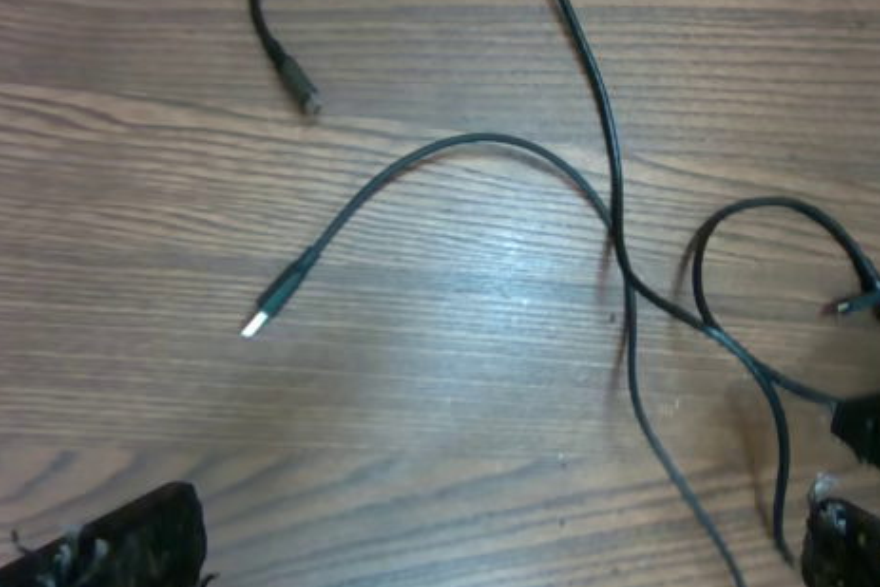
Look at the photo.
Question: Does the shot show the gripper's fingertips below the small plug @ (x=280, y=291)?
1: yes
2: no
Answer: 1

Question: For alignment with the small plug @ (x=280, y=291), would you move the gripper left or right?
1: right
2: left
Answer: 2

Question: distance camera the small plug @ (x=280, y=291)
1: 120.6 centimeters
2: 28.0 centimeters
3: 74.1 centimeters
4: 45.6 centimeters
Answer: 2

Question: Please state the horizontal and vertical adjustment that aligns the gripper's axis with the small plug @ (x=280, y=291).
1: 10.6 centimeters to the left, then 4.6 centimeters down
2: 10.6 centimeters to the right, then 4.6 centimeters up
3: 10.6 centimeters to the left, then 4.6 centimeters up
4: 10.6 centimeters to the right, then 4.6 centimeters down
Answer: 1

